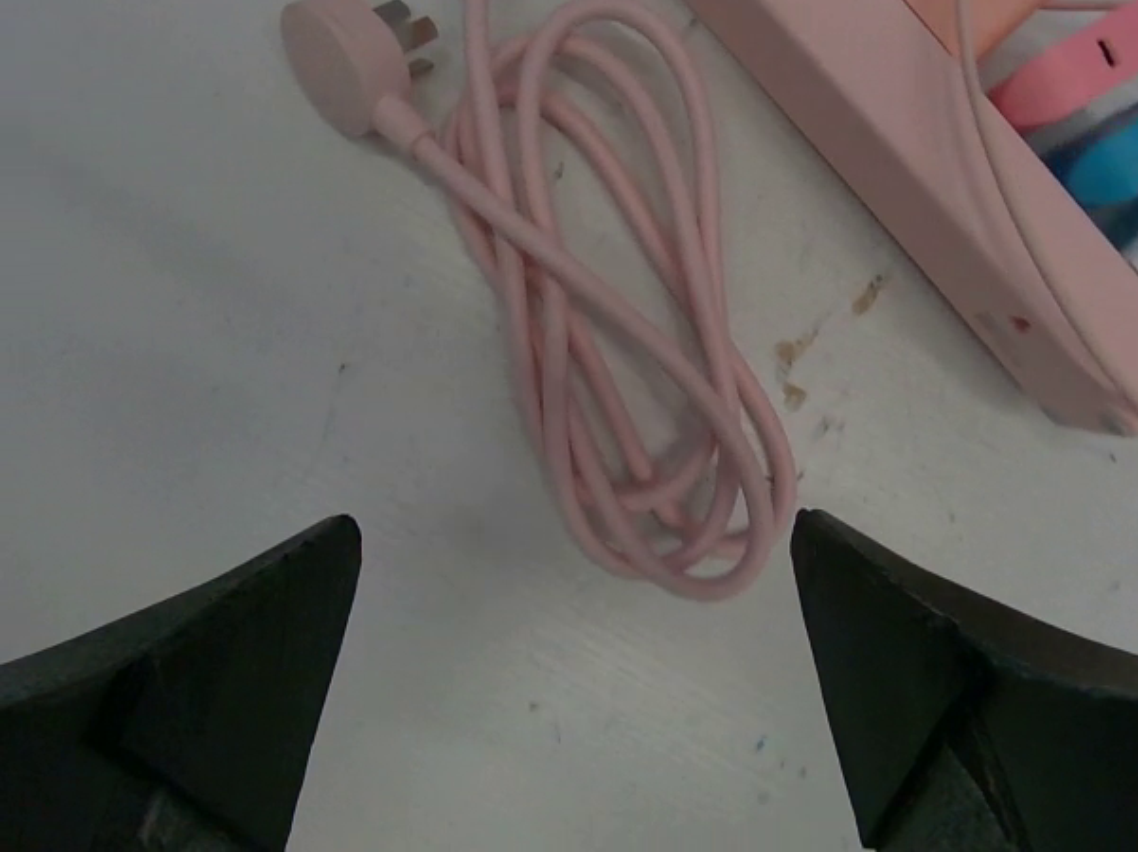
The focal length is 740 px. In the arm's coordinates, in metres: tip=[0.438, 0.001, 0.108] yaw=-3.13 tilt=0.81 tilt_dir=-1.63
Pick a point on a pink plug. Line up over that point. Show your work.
Pink plug: pixel (349, 65)
Going straight down, the gripper lands at: (567, 477)
Gap right in the image ≈ -0.059 m
Gap up in the image ≈ 0.113 m
Image right, in the arm's axes = (cos(yaw), sin(yaw)) = (cos(-3.13), sin(-3.13)) = (-1.000, -0.012)
Image up, in the arm's axes = (-sin(yaw), cos(yaw)) = (0.012, -1.000)
Move = gap right × image right + gap up × image up = -0.059 × (-1.000, -0.012) + 0.113 × (0.012, -1.000) = (0.060, -0.112) m
New position = tip + move = (0.438, 0.001) + (0.060, -0.112) = (0.498, -0.111) m
Length of the move = √(0.060² + (-0.112)²) = 0.127 m
Lined up before the move (within 0.02 m)? 0.127 ≥ 0.02, so no
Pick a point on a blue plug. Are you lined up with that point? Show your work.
Blue plug: pixel (1137, 152)
Going straight down, the gripper lands at: (567, 477)
Gap right in the image ≈ 0.138 m
Gap up in the image ≈ 0.085 m
Image right, in the arm's axes = (cos(yaw), sin(yaw)) = (cos(-3.13), sin(-3.13)) = (-1.000, -0.012)
Image up, in the arm's axes = (-sin(yaw), cos(yaw)) = (0.012, -1.000)
Move = gap right × image right + gap up × image up = 0.138 × (-1.000, -0.012) + 0.085 × (0.012, -1.000) = (-0.137, -0.087) m
New position = tip + move = (0.438, 0.001) + (-0.137, -0.087) = (0.301, -0.086) m
Length of the move = √((-0.137)² + (-0.087)²) = 0.162 m
Lined up (within 0.02 m)? 0.162 ≥ 0.02, so no
